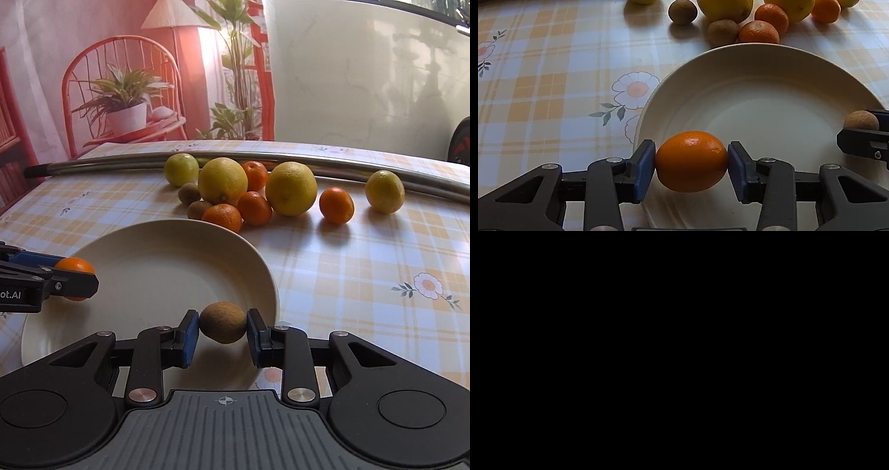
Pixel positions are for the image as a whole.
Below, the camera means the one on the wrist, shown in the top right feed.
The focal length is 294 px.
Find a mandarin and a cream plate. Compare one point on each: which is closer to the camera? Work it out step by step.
Mandarin: pixel (691, 160), depth ≈ 13.5 cm
Cream plate: pixel (679, 83), depth ≈ 20.9 cm
Compare the depths: 13.5 < 20.9
Closer: mandarin
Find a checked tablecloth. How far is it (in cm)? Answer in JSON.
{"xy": [499, 87], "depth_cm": 22.0}
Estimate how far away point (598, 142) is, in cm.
19.7
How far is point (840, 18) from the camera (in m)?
0.335
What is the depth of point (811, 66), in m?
0.236
